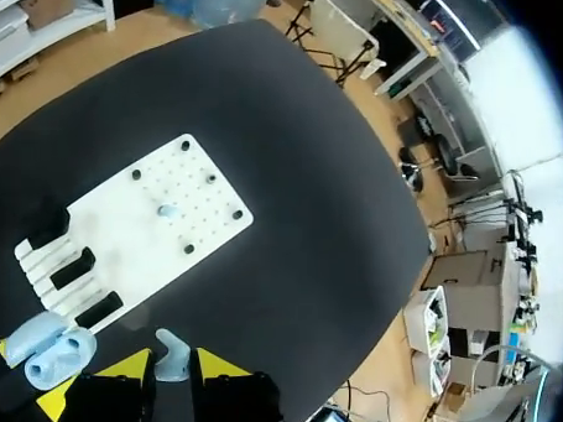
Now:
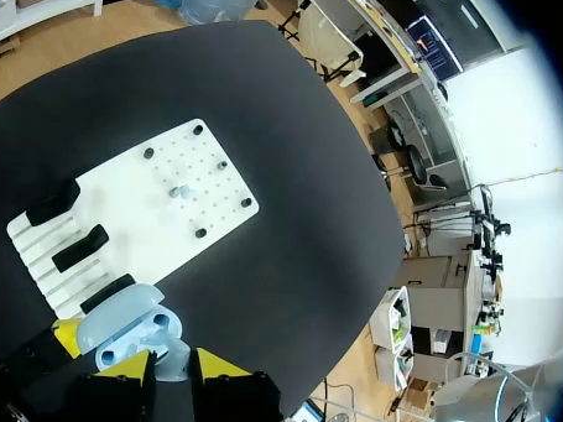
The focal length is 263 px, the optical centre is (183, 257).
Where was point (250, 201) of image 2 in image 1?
[241, 213]
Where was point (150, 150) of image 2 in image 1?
[137, 171]
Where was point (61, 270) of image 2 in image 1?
[58, 288]
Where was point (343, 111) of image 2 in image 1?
[354, 108]
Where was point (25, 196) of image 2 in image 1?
[29, 221]
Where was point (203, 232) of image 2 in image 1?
[191, 247]
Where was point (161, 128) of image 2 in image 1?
[152, 147]
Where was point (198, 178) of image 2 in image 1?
[187, 195]
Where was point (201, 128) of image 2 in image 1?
[188, 143]
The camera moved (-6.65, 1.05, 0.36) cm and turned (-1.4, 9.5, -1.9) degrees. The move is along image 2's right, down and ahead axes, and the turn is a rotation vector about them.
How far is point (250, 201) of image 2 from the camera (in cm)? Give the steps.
Match in image 1: (241, 213)
Lens distortion: small
With the camera's turn undone = (241, 213) rotated by (1.4, -9.5, 1.9) degrees = (198, 209)
Parallax in x = 198 − 250 = -52 px
Pixels from centre = 198 − 183 = 15 px
Depth = (focal length × move right − pixels from centre × move ahead) ÷ parallax = (263 × (-6.65) − 15 × 0.36) ÷ (-52) = (-1748.95 − 5.4) ÷ (-52) = -1754.35 ÷ (-52) = 33.7 cm
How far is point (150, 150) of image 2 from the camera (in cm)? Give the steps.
Match in image 1: (137, 171)
Lens distortion: too large to triangulate
Estimated depth ≈ 29.9 cm
